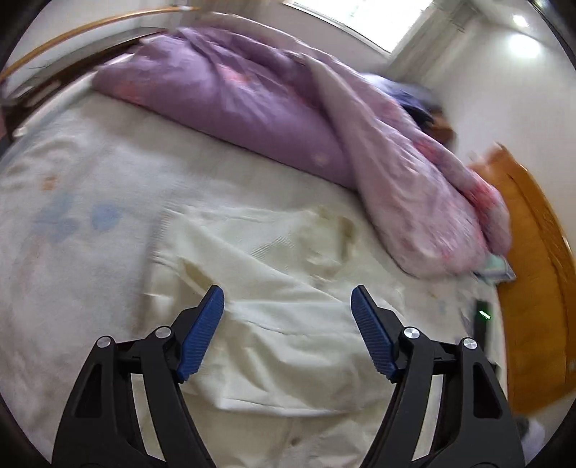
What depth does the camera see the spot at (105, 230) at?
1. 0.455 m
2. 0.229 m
2
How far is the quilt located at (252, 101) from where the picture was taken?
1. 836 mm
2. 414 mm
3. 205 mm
2
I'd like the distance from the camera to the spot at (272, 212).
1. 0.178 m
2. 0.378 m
2
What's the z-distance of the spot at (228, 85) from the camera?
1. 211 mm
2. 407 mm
2
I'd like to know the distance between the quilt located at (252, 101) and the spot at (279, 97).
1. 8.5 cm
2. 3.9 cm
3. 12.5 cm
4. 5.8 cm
1
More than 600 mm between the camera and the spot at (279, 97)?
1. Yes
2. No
2
